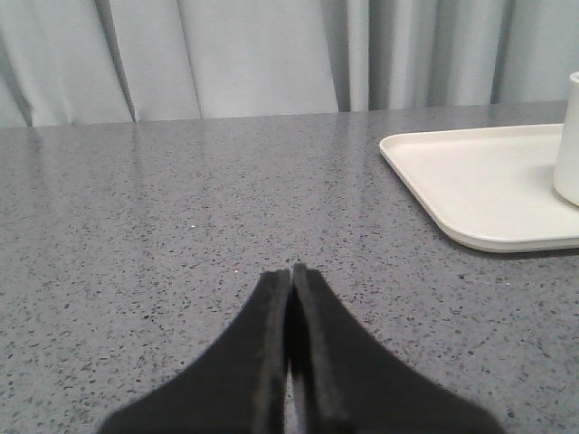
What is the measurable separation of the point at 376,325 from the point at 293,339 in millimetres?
127

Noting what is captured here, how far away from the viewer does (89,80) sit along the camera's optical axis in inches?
22.08

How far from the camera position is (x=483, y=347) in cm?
20.6

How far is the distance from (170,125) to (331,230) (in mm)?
341

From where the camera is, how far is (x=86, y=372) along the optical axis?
0.201 m

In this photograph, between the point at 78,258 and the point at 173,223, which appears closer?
the point at 78,258

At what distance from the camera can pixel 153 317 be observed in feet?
0.765

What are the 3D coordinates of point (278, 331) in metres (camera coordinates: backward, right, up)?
(-0.087, -0.002, -0.026)

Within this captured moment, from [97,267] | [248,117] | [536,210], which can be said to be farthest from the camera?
[248,117]

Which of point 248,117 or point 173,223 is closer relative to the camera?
point 173,223

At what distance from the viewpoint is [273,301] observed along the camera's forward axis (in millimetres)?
100

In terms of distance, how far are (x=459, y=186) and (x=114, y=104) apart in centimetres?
43.9

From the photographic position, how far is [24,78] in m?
0.555

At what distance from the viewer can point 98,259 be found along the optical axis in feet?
0.944

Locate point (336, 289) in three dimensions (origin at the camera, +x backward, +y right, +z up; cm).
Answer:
(-24.9, 2.6, -5.2)

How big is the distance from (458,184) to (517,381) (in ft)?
0.674

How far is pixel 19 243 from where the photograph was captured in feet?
1.017

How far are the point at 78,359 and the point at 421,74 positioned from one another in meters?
0.538

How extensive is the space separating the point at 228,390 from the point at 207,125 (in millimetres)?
527

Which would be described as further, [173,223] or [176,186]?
[176,186]

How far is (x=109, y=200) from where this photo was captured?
1.216 ft

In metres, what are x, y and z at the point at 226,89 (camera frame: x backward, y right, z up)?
(-0.582, -0.083, 0.141)

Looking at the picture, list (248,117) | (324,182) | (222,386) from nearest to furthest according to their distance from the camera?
1. (222,386)
2. (324,182)
3. (248,117)
